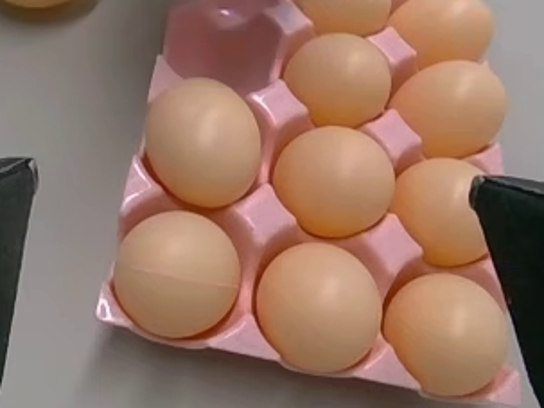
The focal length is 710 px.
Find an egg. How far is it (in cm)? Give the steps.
Location: (318, 299)
Edge pixels: (280, 255), (359, 360)
Apparent size = √((359 − 280)² + (360 − 255)²) = 131 px
True size ≈ 3.9 cm
Depth = focal length × true size / apparent size = 710 × 3.9 / 131 = 21.1 cm
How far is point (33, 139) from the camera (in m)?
0.269
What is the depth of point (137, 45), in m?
0.307
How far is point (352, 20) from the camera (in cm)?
28.8
